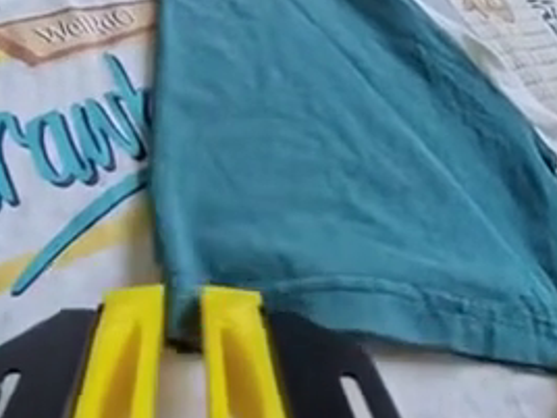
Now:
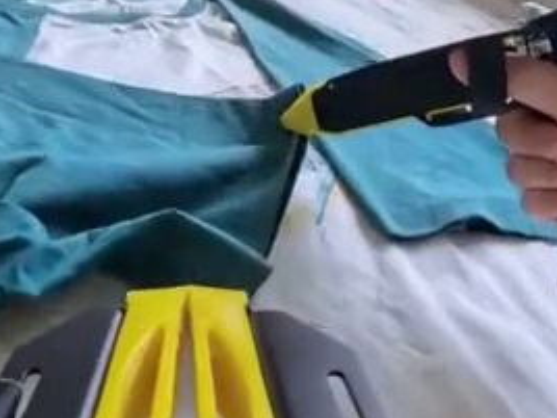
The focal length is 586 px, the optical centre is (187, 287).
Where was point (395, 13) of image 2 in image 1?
out of view
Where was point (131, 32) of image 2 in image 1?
out of view
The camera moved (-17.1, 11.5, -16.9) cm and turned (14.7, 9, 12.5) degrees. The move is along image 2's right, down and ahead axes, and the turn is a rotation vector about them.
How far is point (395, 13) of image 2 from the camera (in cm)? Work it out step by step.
Same point in image 1: out of view, so can't triangulate
Estimated depth ≈ 92.6 cm
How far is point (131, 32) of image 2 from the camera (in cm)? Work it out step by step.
Same point in image 1: out of view, so can't triangulate
Estimated depth ≈ 51.1 cm
